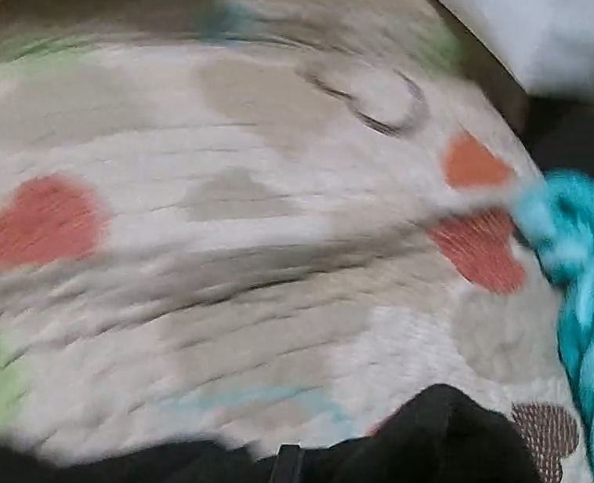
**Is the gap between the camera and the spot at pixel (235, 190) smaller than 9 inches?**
No

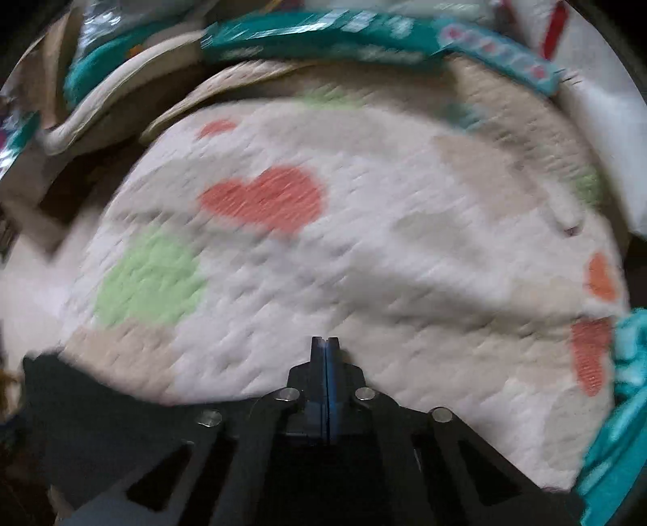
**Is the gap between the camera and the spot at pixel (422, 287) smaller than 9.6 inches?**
Yes

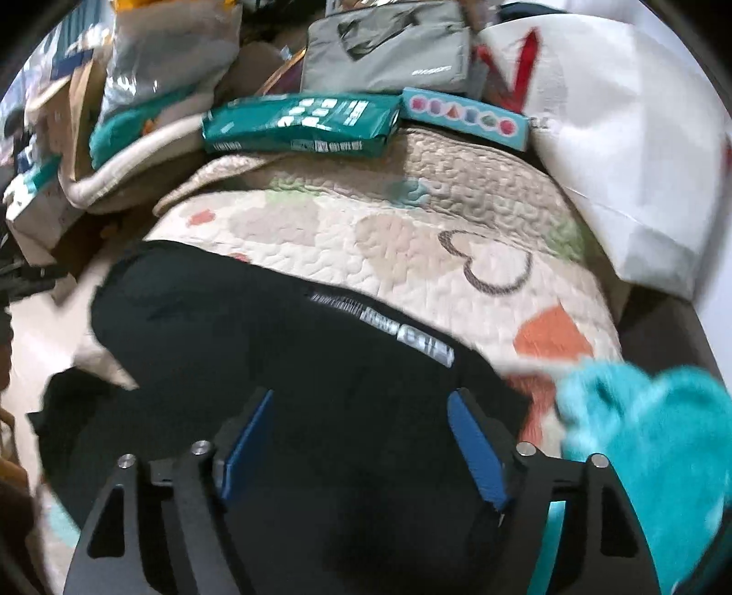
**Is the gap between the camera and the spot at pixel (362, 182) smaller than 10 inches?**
No

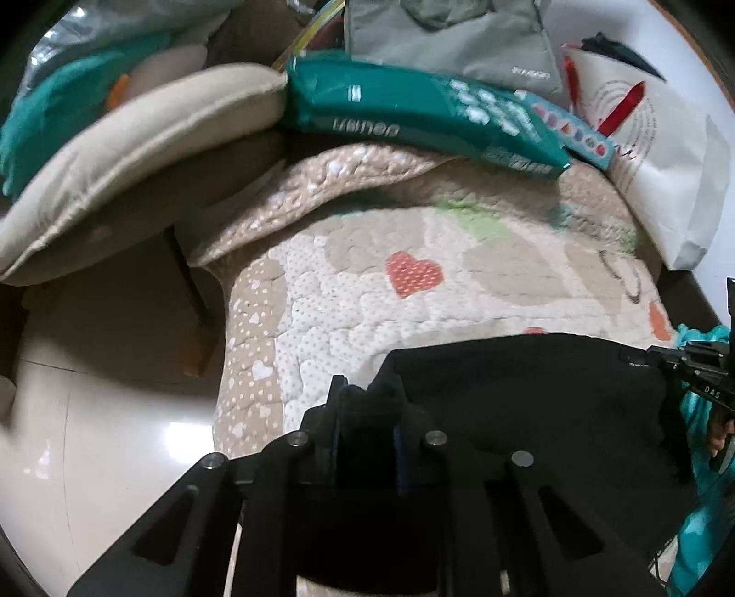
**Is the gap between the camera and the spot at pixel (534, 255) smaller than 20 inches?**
Yes

